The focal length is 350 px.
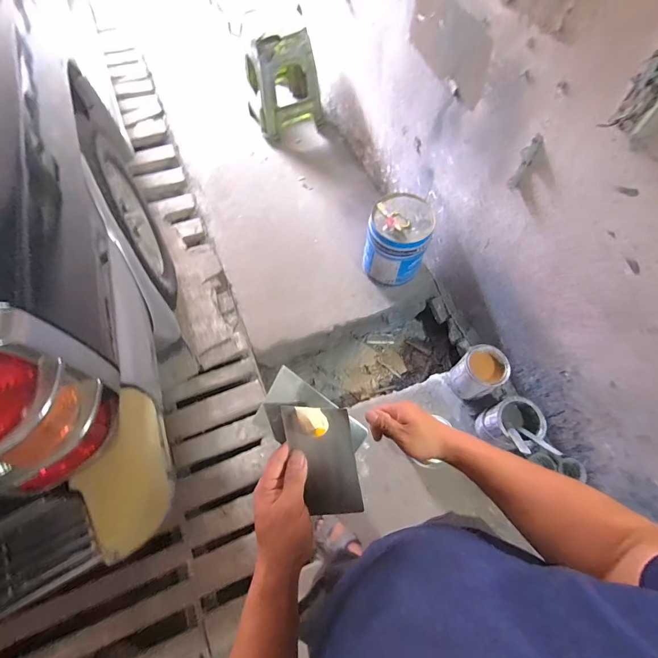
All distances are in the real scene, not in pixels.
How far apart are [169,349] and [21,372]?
31.14 inches

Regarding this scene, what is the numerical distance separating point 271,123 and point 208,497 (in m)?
2.021

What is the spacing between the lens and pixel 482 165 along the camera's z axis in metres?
1.223

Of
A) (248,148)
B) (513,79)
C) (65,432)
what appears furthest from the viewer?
(248,148)

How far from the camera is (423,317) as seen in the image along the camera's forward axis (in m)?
1.960

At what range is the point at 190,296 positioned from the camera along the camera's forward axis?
1.691 m

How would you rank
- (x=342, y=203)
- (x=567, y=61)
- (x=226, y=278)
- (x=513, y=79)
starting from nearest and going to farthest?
(x=567, y=61) → (x=513, y=79) → (x=226, y=278) → (x=342, y=203)

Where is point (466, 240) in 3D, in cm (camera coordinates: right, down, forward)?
(56.6, -36.7, 145.8)

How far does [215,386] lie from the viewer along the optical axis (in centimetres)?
154.9

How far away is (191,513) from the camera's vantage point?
1.259 meters

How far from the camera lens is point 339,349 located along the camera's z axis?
1.781 meters

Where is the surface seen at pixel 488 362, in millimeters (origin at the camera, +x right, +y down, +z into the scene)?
(655, 137, 1452)

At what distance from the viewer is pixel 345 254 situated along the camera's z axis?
183.0 cm

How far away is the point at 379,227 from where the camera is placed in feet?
4.786

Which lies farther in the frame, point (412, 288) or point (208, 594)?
point (412, 288)

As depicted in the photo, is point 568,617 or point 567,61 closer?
point 568,617

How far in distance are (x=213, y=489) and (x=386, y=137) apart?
5.853 feet

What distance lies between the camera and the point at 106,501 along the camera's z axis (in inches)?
27.02

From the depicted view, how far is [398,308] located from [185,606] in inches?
59.62

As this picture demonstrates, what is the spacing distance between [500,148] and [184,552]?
1.708 m

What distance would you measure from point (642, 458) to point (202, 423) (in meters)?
1.506

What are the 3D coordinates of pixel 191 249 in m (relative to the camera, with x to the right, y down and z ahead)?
(-0.720, -0.416, 1.853)

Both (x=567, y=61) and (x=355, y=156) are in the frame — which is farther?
(x=355, y=156)
